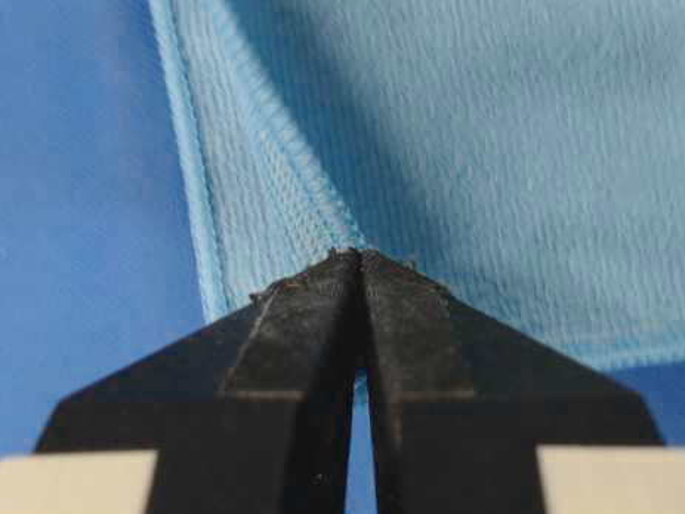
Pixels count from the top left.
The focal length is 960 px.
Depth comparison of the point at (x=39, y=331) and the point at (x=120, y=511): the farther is the point at (x=39, y=331).
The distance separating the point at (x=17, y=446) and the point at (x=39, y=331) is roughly 2.6 centimeters.
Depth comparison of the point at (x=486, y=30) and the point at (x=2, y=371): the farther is the point at (x=2, y=371).
